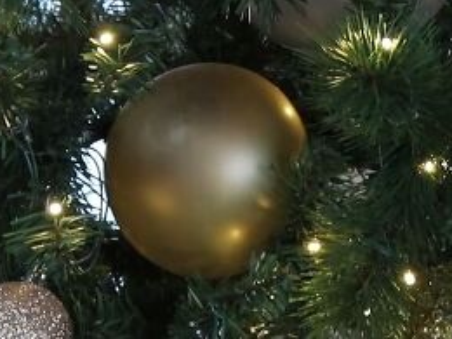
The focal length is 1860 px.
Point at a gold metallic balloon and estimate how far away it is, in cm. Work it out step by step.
Position in the image: (202, 167)
Endpoints: (166, 268), (240, 68)
Size in the image = √((240 − 166)² + (268 − 68)²) = 213 px
Physical size ≈ 13.7 cm
Distance = focal length × physical size / size in the image = 1860 × 13.7 / 213 = 119.6 cm
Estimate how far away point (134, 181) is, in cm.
119.5
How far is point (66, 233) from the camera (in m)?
1.22
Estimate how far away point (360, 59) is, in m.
1.11
